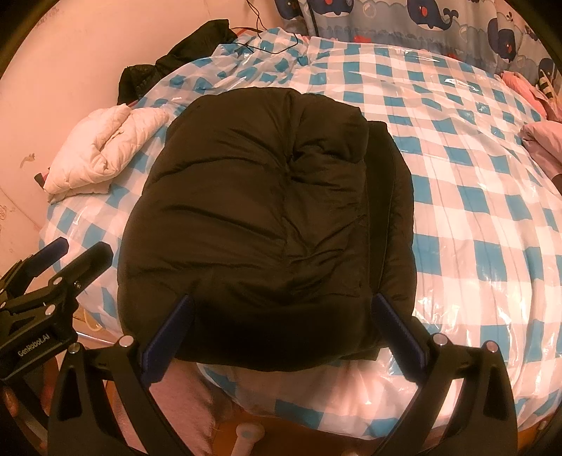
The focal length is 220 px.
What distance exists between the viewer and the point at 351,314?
114 mm

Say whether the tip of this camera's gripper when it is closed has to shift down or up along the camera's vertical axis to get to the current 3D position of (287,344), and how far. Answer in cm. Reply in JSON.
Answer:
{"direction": "down", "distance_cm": 3.0}

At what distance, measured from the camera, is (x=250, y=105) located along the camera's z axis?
0.604 feet

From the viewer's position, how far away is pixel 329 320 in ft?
0.366

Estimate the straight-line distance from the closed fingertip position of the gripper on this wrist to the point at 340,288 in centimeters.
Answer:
3.6

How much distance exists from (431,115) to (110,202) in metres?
0.795

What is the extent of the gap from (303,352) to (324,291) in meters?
0.040

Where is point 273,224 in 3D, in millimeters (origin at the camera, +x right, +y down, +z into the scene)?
(-6, -3, 144)

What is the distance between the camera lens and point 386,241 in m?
0.170

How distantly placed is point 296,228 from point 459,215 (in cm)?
27.6

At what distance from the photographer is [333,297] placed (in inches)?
4.70

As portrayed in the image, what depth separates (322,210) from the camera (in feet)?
0.494

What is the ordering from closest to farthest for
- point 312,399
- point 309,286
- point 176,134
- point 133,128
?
point 309,286 → point 312,399 → point 176,134 → point 133,128

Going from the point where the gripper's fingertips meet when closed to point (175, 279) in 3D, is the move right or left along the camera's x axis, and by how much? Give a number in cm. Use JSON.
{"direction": "left", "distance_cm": 7.1}

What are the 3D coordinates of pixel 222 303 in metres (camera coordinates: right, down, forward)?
(-0.034, 0.042, 0.112)

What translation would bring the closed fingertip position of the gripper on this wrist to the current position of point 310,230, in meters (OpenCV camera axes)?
(0.018, -0.036, 0.015)

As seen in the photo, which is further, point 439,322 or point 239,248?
point 439,322

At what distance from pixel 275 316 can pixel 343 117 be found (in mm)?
159

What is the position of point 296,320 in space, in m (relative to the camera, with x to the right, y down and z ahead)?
(0.008, 0.051, 0.111)

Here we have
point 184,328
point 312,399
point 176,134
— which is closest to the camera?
point 184,328

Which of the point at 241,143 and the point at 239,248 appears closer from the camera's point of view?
the point at 239,248

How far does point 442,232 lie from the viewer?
0.758ft

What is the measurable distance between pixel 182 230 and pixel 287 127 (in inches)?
4.95

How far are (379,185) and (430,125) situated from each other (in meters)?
0.364

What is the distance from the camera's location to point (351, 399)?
0.505 feet

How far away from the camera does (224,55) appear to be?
51.4 centimetres

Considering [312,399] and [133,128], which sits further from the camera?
[133,128]
